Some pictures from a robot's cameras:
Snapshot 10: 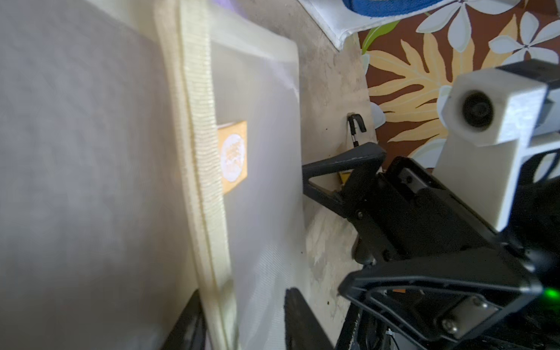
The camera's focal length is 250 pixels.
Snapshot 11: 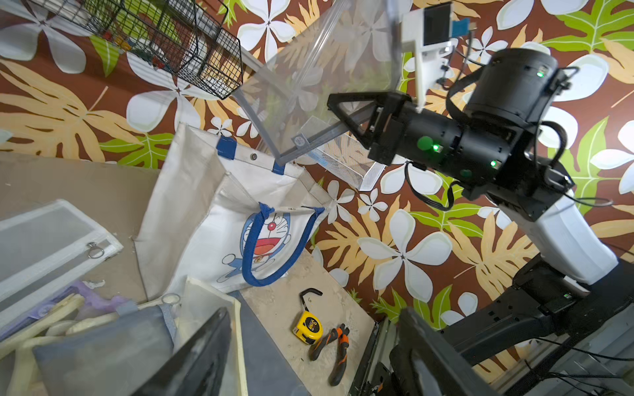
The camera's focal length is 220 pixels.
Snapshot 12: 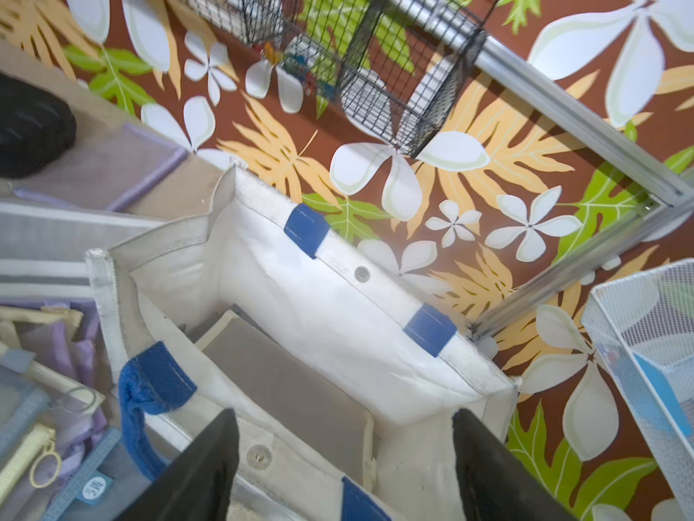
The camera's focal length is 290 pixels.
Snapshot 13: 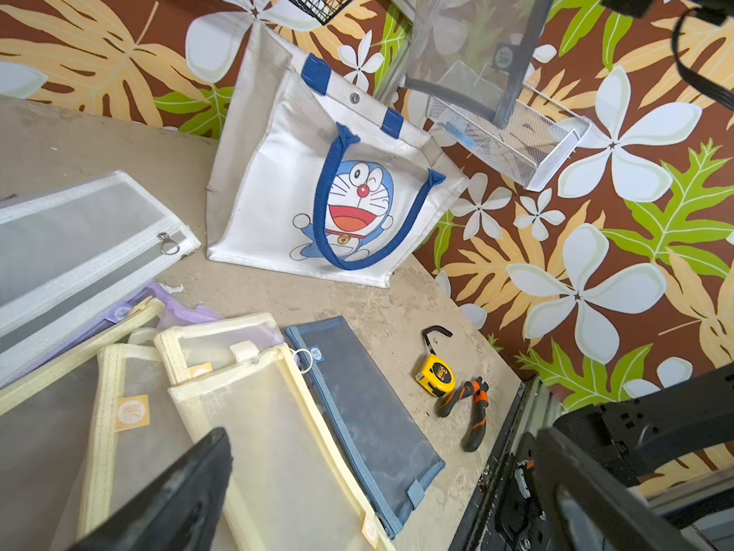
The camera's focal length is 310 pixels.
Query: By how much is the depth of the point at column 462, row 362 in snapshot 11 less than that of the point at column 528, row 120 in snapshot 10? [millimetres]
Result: 72 mm
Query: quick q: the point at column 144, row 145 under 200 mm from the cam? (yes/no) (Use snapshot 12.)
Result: No
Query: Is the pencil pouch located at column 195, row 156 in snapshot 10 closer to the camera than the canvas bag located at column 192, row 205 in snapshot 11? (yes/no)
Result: Yes
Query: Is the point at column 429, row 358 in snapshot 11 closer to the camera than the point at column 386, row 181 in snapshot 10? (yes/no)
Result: Yes
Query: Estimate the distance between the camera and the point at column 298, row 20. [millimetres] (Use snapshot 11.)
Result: About 717 mm
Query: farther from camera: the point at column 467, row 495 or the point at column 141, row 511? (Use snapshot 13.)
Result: The point at column 467, row 495
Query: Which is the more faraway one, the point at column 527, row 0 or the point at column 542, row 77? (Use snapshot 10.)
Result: The point at column 527, row 0
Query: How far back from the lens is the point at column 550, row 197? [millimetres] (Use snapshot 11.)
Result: About 236 mm
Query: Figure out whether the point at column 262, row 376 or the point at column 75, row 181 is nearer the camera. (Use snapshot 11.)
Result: The point at column 262, row 376
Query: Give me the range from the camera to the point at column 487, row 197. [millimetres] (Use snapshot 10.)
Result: About 167 mm
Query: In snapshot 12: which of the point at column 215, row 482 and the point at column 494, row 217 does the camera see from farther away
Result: The point at column 494, row 217
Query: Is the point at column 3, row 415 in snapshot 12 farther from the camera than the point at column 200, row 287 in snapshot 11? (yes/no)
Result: No
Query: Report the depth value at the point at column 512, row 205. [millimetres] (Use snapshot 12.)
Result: About 507 mm
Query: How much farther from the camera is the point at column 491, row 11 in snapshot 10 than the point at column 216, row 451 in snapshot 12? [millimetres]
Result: 414 mm
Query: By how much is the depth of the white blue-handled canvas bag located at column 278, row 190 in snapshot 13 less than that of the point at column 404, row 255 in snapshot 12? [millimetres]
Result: 263 mm
